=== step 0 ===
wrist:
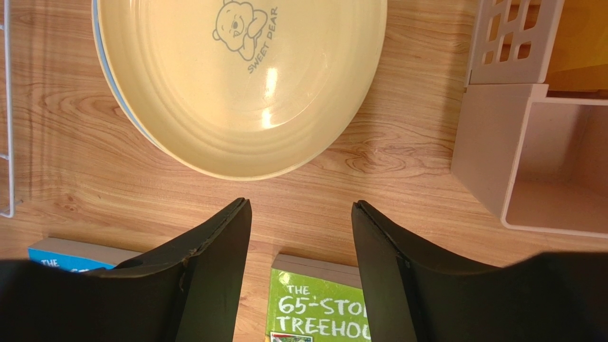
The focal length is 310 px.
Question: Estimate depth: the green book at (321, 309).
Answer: 25.5 cm

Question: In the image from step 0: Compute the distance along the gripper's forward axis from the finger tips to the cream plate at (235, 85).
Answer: 11.6 cm

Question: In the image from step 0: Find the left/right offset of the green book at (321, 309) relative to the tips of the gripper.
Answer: 1.8 cm right

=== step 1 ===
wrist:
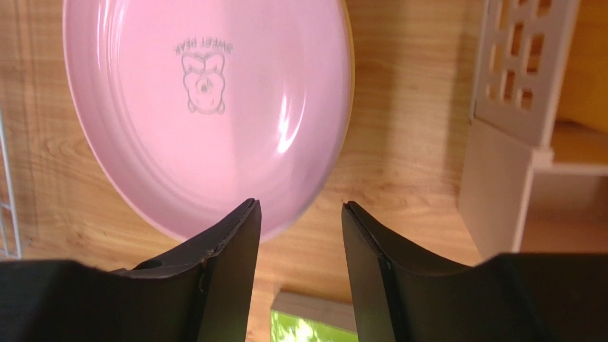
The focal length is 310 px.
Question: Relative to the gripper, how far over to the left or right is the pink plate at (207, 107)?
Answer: 6.0 cm left

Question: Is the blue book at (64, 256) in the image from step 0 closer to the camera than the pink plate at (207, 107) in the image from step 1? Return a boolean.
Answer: false

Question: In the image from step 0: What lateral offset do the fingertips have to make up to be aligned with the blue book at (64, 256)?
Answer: 22.7 cm left

